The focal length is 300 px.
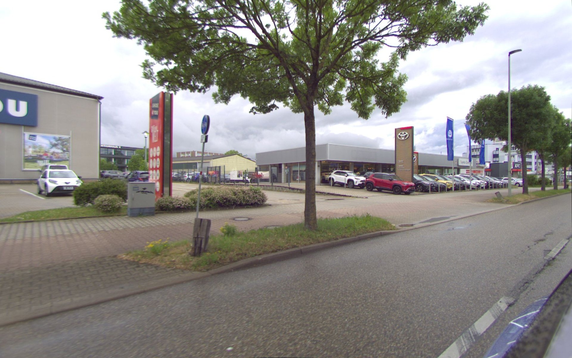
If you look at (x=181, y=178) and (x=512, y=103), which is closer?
(x=512, y=103)

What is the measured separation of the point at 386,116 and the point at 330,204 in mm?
6308

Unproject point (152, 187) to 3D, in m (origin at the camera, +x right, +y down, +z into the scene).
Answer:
(-5.22, 0.47, 11.90)

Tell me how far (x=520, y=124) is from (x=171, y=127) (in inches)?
1024

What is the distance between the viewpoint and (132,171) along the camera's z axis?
2006 centimetres

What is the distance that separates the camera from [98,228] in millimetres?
7621

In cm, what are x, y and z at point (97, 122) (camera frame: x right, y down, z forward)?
(-2256, -619, 3611)

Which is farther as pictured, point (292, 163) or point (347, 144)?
point (292, 163)

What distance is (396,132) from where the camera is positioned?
26.3 m

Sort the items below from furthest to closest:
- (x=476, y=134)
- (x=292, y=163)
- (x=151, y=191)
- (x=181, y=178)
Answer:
(x=181, y=178) → (x=292, y=163) → (x=476, y=134) → (x=151, y=191)

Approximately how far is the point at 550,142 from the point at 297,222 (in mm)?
32845

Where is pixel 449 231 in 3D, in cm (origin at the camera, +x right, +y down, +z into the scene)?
(485, 155, 858)

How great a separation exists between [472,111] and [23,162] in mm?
44071

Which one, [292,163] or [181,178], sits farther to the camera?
[181,178]

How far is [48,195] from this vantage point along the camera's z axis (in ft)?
55.2

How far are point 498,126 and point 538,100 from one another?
2916mm

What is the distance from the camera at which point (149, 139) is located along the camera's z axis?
1223 cm

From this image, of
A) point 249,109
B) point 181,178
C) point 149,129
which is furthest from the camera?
point 181,178

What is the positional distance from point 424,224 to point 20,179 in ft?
125

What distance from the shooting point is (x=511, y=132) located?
23424mm

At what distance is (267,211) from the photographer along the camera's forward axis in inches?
454

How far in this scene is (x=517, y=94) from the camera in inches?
901

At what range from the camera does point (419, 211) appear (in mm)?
12908
